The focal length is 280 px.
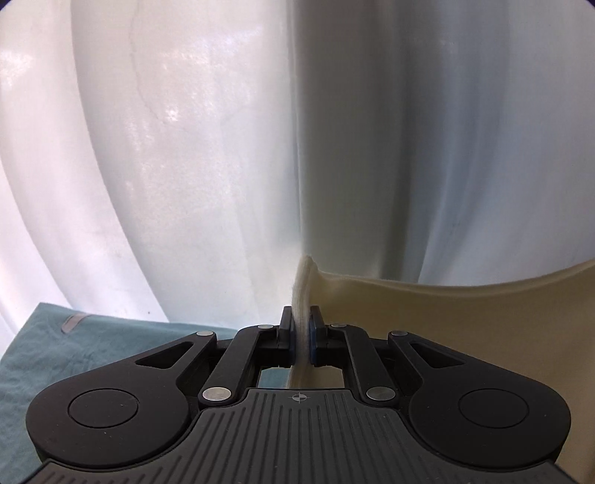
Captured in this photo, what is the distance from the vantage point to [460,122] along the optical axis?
8.28 inches

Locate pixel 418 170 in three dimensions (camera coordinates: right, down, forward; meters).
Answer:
(0.114, -0.072, 0.241)

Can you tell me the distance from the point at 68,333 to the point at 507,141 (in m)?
0.601

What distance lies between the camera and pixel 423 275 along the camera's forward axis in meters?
0.312

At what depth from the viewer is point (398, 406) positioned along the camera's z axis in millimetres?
57

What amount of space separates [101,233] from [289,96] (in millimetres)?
251

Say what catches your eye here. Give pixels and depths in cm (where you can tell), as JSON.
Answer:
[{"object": "cream-coloured garment", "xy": [465, 328]}, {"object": "teal sheet", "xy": [74, 350], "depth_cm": 25.6}]

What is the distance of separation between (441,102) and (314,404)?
25.2 centimetres

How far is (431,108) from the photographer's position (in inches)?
8.10

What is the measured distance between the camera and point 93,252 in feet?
0.903

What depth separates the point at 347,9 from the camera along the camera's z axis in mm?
137

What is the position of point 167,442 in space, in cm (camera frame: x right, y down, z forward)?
(-2.7, 4.0, 4.1)

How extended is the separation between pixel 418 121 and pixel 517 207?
179 millimetres

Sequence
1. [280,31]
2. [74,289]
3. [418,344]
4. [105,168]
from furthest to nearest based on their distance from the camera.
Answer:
[74,289] > [105,168] > [280,31] > [418,344]

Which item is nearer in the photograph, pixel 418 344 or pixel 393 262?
pixel 418 344

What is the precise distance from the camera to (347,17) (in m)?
0.141

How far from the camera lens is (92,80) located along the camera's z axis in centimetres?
16.3

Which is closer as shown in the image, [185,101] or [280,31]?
[280,31]
